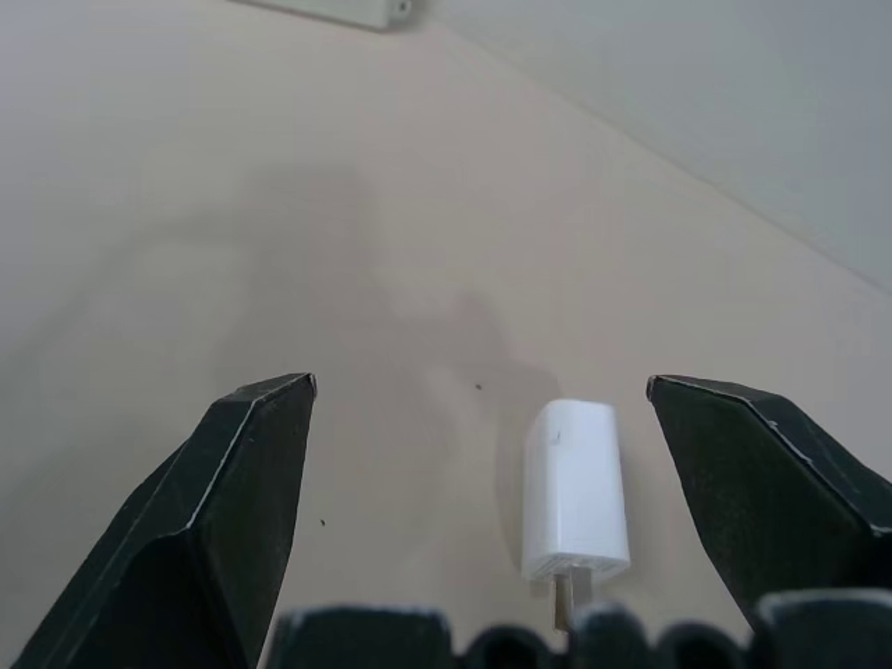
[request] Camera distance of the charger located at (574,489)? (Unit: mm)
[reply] Around 163 mm
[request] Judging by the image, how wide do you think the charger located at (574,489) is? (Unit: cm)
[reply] Around 3.1 cm
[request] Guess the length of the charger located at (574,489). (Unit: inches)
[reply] Around 2.5 in
